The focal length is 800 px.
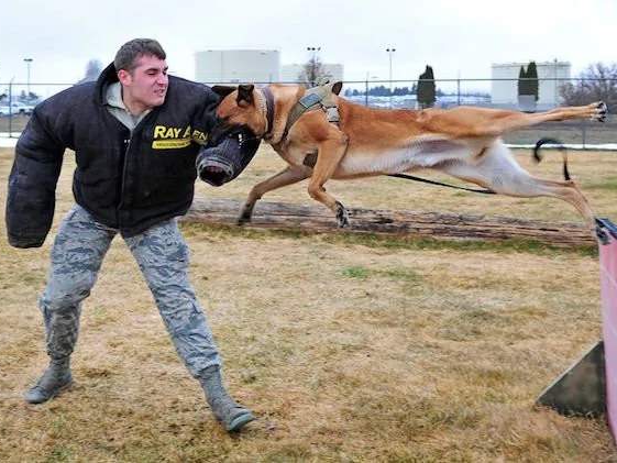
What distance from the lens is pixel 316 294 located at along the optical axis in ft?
21.4

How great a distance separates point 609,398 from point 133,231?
2.36m

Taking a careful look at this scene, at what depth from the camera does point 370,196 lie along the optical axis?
12.1m

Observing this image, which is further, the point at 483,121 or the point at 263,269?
the point at 263,269

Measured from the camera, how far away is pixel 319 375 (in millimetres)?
4664

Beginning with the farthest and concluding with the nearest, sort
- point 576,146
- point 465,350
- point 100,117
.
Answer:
point 576,146
point 465,350
point 100,117

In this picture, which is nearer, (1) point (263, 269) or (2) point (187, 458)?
(2) point (187, 458)

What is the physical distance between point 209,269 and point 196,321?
3564mm

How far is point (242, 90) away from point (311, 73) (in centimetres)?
3764

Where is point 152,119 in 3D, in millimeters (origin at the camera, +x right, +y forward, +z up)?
(-690, 3541, 496)

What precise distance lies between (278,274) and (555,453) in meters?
3.90

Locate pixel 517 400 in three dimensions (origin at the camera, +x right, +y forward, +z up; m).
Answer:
(1.11, 4.26, -0.90)

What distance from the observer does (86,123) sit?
3541mm

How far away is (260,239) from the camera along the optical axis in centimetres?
874

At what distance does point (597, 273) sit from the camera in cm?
733

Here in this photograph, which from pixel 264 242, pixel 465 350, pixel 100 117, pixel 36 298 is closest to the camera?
pixel 100 117

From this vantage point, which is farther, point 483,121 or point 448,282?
point 448,282

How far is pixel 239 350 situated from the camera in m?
5.12

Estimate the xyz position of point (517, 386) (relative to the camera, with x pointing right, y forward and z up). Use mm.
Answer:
(1172, 4486, -870)

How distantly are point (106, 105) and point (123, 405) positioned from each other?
1626 mm

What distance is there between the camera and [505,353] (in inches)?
201

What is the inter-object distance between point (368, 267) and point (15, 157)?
4.28 meters

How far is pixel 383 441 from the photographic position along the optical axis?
376 cm
